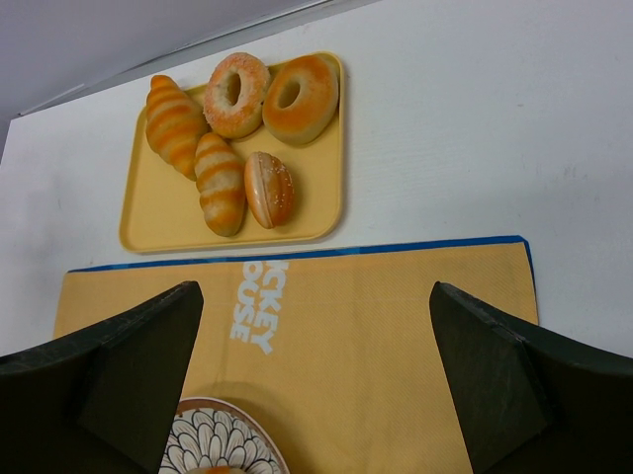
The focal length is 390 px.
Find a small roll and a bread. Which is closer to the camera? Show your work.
Small roll: at (267, 175), depth ~ 38.0 cm
Bread: at (176, 123), depth ~ 46.2 cm
Compare the depths: 38.0 < 46.2
Answer: small roll
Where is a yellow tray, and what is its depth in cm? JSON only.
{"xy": [161, 216], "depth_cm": 49.2}
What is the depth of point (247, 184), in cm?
38.5
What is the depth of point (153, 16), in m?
0.527
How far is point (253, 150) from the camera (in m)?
0.452
